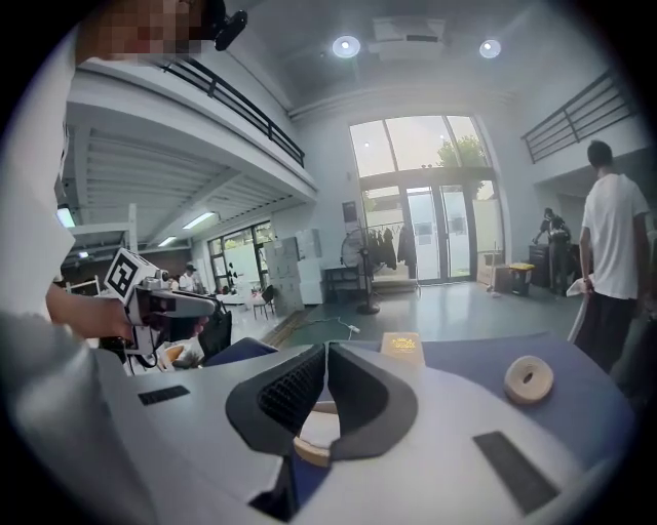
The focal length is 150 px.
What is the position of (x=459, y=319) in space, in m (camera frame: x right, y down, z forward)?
(1.914, 0.795, 1.811)

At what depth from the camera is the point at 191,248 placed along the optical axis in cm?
460.2

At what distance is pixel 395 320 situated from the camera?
221.7cm

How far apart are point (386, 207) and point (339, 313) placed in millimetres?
2561

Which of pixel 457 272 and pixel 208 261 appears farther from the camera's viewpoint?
pixel 208 261

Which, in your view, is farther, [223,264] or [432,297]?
[223,264]

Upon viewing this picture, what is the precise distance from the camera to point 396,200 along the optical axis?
325.0 centimetres

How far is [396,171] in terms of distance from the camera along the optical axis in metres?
3.121

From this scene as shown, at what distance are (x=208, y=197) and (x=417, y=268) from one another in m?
4.407

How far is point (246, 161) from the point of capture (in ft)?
5.001

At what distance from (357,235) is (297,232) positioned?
4.855ft

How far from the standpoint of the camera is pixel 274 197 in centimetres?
334.3

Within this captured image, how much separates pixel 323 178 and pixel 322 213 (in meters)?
0.837

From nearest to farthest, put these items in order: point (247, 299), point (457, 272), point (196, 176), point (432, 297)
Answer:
point (196, 176) → point (432, 297) → point (457, 272) → point (247, 299)

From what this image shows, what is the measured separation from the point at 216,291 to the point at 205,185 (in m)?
4.143

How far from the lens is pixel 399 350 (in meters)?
0.542

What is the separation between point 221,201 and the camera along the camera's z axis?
2.777 m

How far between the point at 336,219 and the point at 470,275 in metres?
3.546

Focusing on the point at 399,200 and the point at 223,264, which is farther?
the point at 223,264

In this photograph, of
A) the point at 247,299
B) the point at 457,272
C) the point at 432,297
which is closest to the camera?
the point at 432,297

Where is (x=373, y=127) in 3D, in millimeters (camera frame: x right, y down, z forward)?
(1102, -3458, 3040)

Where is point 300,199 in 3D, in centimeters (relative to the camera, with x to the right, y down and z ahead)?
(-62.2, -142.5, 315.6)

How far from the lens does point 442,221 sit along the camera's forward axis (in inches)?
119.47
